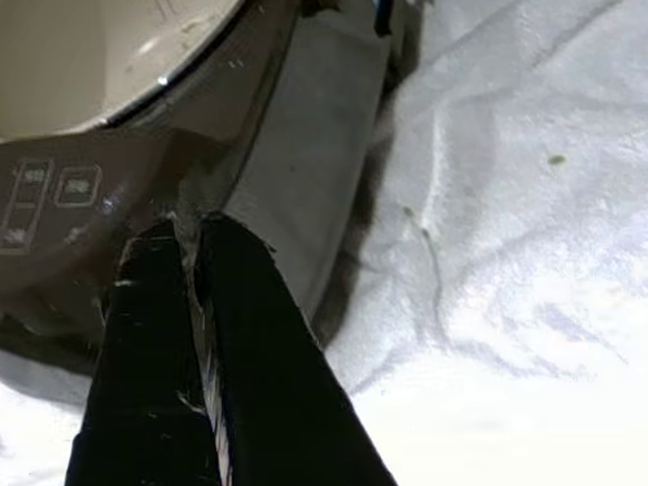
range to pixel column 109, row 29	602 mm
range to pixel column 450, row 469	424 mm
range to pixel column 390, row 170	529 mm
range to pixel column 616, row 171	475 mm
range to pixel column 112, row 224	333 mm
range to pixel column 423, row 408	443 mm
